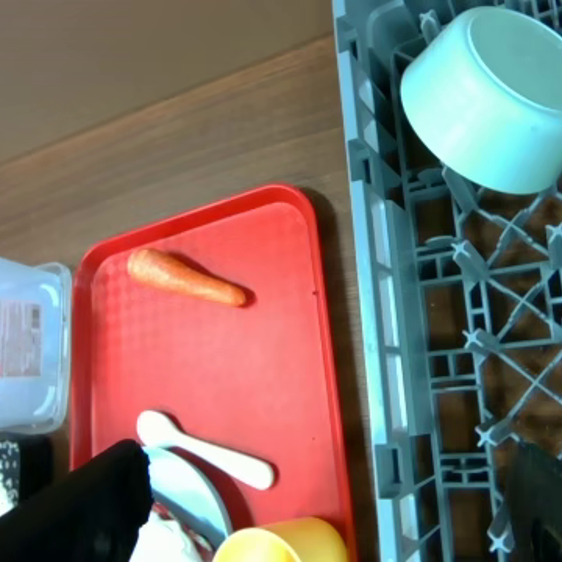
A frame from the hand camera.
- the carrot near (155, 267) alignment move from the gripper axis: 161 millimetres left; 114 millimetres down
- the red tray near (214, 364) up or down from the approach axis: down
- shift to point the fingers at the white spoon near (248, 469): 65 millimetres left; 246 millimetres down
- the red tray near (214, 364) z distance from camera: 463 millimetres
